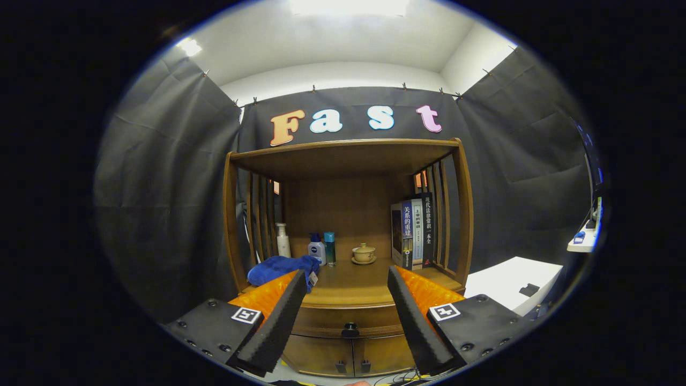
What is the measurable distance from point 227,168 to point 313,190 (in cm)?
38.7

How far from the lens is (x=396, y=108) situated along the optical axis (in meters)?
1.139

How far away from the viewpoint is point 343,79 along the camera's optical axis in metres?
1.214

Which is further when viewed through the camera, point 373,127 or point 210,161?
point 373,127

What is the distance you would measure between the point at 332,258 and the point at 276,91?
1650 mm

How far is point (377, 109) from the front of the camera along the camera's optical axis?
3.758ft

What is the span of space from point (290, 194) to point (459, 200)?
610mm

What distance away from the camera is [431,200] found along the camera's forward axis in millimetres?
501

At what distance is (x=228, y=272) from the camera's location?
2.780ft

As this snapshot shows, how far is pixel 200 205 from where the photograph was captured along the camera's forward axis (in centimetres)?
74.1

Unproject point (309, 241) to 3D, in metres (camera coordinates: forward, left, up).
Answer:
(0.684, 0.156, -0.193)

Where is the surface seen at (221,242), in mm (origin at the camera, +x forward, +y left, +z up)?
(879, 807, -307)

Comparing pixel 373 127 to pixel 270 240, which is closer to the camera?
pixel 270 240

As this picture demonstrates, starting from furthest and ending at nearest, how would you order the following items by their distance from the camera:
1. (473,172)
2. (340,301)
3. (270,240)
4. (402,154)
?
(473,172), (270,240), (402,154), (340,301)

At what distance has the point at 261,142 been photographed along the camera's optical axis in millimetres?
1177

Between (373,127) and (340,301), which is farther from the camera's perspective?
(373,127)

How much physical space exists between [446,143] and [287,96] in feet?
4.742

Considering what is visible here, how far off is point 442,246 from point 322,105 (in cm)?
133.0

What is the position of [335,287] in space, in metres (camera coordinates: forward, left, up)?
(0.417, 0.032, -0.268)

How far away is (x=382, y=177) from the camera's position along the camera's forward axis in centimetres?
69.8

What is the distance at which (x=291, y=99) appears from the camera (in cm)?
119.9

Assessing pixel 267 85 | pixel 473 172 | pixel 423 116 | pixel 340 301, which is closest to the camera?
pixel 340 301

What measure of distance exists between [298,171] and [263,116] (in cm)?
112.6
